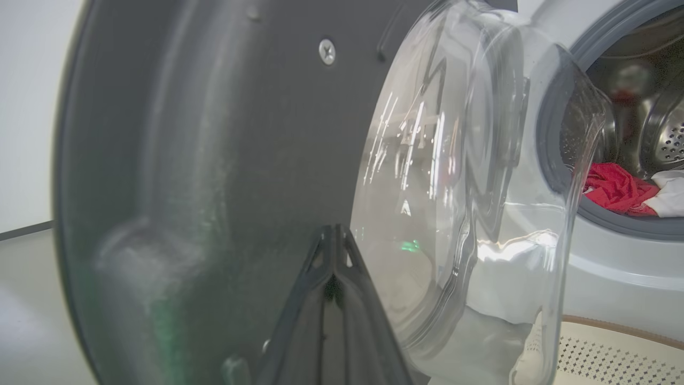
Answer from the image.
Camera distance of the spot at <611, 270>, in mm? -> ~381mm
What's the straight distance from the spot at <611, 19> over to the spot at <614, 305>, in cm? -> ~41.7cm
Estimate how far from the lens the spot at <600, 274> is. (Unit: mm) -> ~385mm
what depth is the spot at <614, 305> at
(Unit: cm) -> ~38.7cm
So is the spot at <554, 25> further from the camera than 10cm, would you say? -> yes
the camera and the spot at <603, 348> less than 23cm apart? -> no
